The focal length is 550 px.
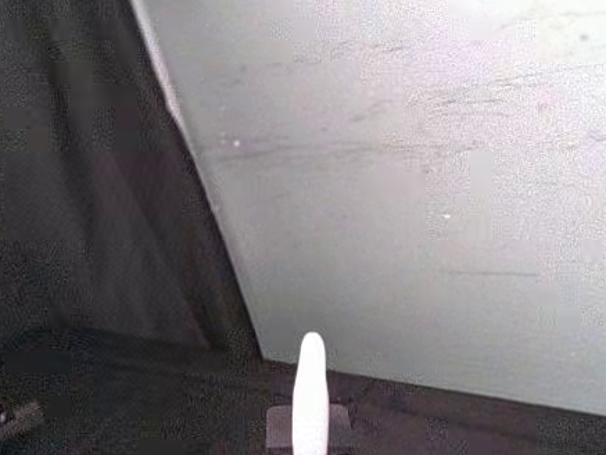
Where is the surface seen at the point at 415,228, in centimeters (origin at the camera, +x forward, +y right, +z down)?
(80.9, 16.3, 0.1)

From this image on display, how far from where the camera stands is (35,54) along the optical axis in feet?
2.574

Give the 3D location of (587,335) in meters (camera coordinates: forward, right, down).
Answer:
(0.759, 0.382, 0.145)

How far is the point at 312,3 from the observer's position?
72.8 cm

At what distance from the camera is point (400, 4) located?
677 mm

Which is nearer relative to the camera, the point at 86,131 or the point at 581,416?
the point at 581,416

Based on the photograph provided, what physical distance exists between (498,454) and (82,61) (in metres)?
0.764

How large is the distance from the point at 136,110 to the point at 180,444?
0.548 m

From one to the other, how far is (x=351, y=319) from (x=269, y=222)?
8.60 inches

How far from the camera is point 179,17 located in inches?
32.98

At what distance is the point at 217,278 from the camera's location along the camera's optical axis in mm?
985

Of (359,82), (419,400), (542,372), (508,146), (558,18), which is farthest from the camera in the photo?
(542,372)

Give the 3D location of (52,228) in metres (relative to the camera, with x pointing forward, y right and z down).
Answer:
(0.853, -0.404, 0.001)

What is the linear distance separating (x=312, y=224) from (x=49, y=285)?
1.454 ft

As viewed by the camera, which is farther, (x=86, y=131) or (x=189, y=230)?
(x=189, y=230)

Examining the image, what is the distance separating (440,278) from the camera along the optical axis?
2.717 ft

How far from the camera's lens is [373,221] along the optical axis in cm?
83.8

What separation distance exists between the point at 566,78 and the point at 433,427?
1.371 feet

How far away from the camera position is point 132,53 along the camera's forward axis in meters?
0.846

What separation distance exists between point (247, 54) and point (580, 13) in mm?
437

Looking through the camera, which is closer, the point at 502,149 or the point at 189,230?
the point at 502,149

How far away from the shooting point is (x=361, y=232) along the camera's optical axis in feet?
2.817

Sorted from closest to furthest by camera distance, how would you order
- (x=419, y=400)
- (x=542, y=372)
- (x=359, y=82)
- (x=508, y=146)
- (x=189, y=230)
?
1. (x=419, y=400)
2. (x=508, y=146)
3. (x=359, y=82)
4. (x=542, y=372)
5. (x=189, y=230)
